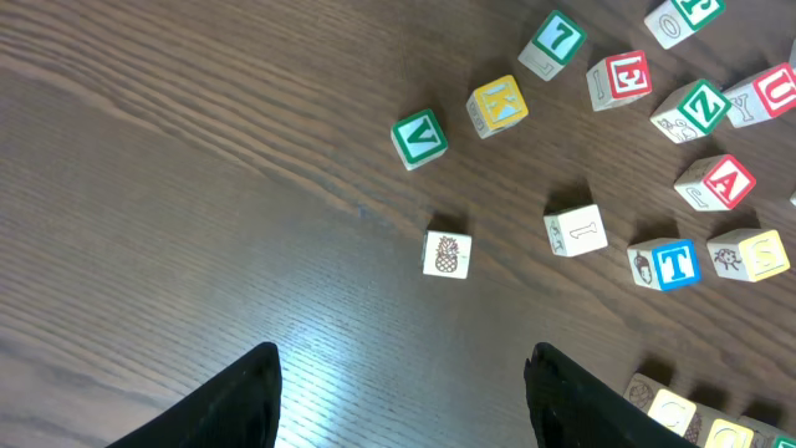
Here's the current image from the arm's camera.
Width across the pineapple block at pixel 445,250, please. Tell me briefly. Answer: roughly 0.031 metres
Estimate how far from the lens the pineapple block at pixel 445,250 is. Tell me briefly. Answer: 0.275 metres.
